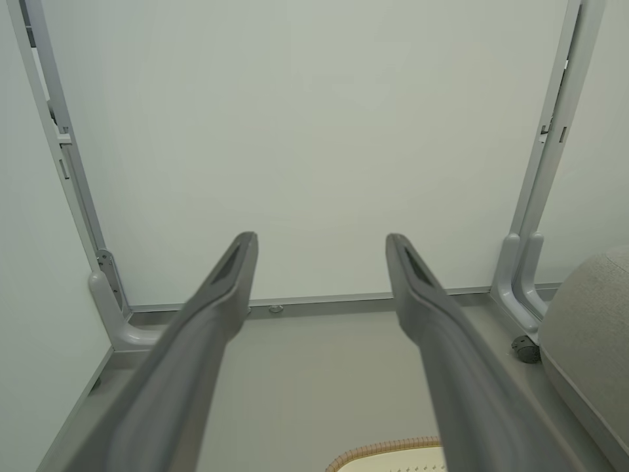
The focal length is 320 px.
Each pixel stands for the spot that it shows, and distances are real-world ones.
1. Can you estimate how far point [508, 37] is from point [378, 161]? No need to be exact. Say it as you would aloud.
Thirty-three centimetres
2. How far is point [378, 161] from me, looking through this camera? No need to be exact. Say it as you would aloud.
Sixty-seven centimetres
3. So how much further back is point [508, 37] than point [37, 58], then? No need to be exact. Say it as you would aloud.
Nine centimetres
4. nearer the camera? point [521, 177] or point [126, 37]
Point [126, 37]
5. Please give distance of point [521, 177] from point [37, 58]. No need to be exact. Say it as you would aloud.
Ninety-six centimetres
6. Kindly provide the distance between point [116, 278] and point [126, 37]. No need to be exact. Say it as you would aloud.
Forty-nine centimetres
